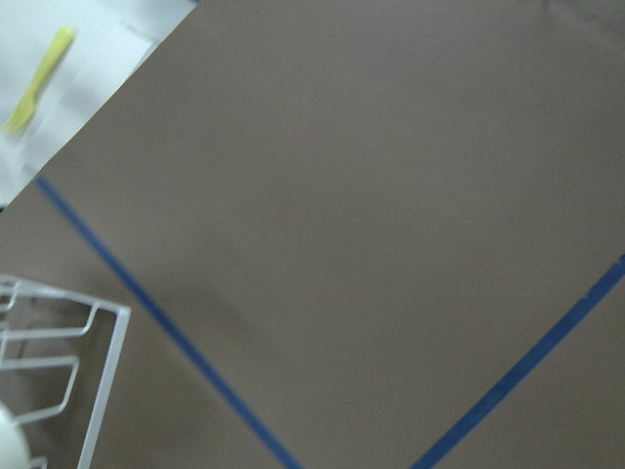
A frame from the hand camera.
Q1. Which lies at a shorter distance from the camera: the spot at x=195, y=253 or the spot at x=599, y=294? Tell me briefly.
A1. It looks like the spot at x=599, y=294 is nearer.

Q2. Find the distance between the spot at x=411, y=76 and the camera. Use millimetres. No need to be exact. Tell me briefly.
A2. Around 377 mm.

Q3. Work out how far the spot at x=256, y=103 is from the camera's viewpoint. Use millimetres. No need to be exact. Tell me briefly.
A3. 395 mm or so.

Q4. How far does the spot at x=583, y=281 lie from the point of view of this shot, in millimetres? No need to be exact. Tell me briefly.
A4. It's 339 mm away.

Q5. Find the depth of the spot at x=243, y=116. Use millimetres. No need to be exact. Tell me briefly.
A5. Maybe 396 mm.

